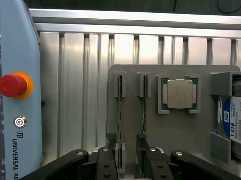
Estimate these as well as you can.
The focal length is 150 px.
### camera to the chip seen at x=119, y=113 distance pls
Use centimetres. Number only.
21.5

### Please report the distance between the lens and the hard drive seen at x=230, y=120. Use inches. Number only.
7.9

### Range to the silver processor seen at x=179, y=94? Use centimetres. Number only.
21.8

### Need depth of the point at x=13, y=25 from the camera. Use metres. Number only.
0.195

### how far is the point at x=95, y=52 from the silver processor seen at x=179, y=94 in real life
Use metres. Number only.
0.146

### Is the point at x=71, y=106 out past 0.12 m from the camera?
Yes

